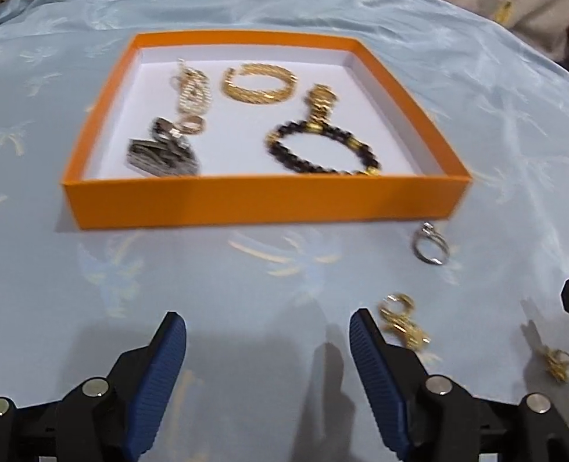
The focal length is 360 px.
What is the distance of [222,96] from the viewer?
10.04 inches

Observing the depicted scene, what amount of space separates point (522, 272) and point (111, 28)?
19.20 inches

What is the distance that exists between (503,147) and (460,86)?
10.0cm

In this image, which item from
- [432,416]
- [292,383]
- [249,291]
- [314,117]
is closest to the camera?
[432,416]

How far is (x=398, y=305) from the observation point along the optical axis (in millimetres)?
153

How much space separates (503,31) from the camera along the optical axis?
48.8 centimetres

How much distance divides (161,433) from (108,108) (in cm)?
19.0

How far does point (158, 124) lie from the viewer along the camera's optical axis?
188 millimetres

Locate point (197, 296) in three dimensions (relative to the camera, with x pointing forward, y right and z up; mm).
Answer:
(144, -36, -27)

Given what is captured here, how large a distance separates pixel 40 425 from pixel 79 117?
8.94 inches

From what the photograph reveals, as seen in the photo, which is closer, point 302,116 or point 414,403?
point 414,403

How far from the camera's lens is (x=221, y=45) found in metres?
0.29

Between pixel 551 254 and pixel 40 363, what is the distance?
0.29 metres

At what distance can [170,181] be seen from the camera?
5.69 inches

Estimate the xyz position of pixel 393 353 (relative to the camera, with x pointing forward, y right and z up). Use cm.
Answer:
(9.1, 3.0, -3.4)

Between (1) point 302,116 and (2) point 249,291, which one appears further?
(1) point 302,116

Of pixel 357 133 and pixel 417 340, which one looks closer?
pixel 417 340

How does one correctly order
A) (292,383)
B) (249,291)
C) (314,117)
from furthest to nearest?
(314,117) > (249,291) > (292,383)

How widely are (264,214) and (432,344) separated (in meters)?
0.10

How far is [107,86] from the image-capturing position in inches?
7.75

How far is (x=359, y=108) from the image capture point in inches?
10.52

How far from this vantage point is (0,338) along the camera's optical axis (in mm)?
111

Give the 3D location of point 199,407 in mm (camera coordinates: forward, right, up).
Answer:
(114, -29, -63)
